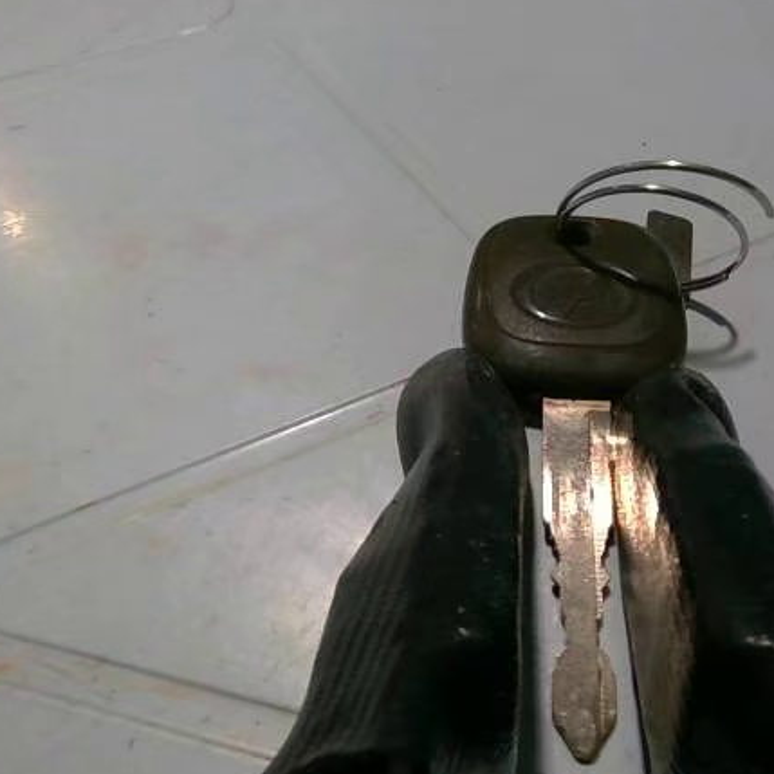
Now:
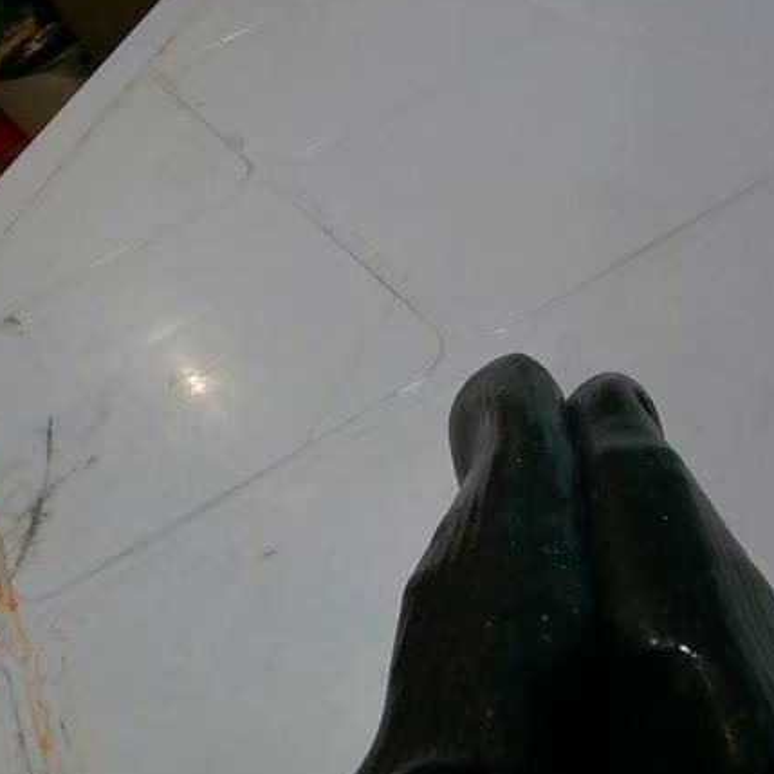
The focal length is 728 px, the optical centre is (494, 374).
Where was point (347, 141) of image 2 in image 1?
out of view
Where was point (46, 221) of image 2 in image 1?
out of view
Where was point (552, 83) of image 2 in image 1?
out of view
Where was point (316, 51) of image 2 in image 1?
out of view
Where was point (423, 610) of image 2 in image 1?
on the gripper
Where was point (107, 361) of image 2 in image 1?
out of view
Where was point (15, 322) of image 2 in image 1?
out of view
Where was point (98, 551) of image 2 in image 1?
out of view
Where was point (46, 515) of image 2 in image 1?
out of view
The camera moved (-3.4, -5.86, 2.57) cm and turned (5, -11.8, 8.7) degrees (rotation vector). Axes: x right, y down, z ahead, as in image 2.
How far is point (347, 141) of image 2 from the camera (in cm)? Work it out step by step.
Match in image 1: out of view, so can't triangulate
Depth ≈ 22.0 cm
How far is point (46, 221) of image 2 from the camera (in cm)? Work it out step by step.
Match in image 1: out of view, so can't triangulate
Depth ≈ 23.2 cm
